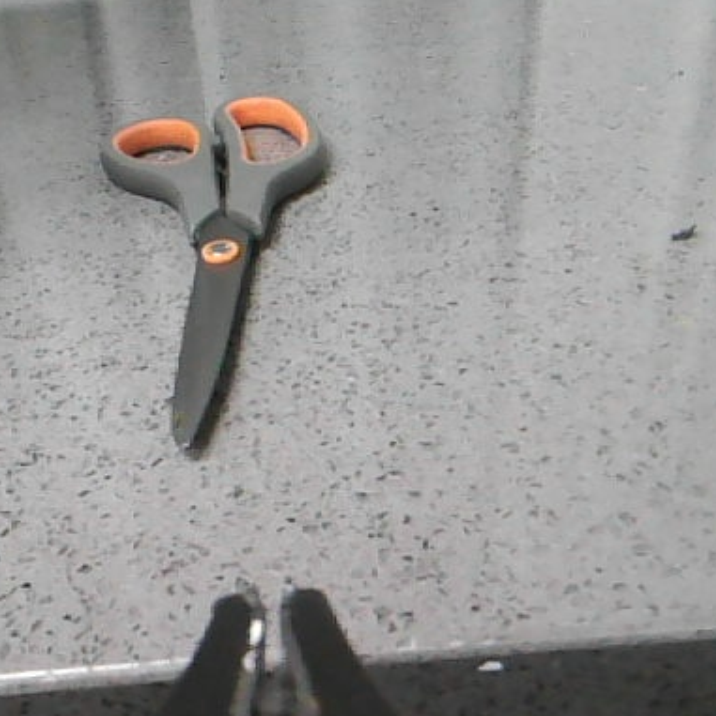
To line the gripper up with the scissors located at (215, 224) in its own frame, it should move 0.014 meters left and 0.025 meters up.
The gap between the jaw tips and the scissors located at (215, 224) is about 0.186 meters.
